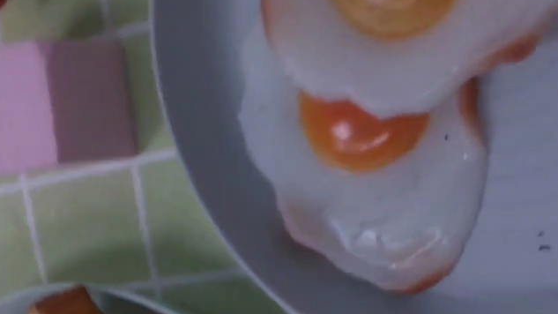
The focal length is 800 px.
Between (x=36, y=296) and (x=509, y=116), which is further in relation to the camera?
(x=36, y=296)

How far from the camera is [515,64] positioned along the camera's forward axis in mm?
209

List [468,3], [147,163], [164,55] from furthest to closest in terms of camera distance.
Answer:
1. [147,163]
2. [164,55]
3. [468,3]

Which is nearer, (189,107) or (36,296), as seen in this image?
(189,107)

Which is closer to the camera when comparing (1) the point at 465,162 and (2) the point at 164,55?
(1) the point at 465,162

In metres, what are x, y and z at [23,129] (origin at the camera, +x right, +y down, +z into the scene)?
(-0.077, -0.008, 0.251)

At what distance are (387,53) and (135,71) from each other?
9.8 centimetres

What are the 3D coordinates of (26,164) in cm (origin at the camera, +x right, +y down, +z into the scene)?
(-7.7, 0.3, 25.2)

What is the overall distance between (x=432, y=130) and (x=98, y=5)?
12.9 cm

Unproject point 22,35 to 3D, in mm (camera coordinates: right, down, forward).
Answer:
(-91, -43, 297)

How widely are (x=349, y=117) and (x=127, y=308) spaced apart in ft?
0.331

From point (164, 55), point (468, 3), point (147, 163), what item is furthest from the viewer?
point (147, 163)

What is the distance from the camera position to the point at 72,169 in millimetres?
289

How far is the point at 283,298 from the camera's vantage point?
0.222 metres

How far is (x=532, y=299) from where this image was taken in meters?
0.205

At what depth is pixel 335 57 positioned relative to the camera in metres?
0.220

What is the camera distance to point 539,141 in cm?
20.7

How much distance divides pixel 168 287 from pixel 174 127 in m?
0.061

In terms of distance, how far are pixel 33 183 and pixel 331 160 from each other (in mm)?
125

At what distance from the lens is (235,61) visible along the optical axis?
0.812 ft

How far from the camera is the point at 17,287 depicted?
1.002ft

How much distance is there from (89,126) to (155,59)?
0.033 metres

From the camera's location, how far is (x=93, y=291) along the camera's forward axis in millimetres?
269
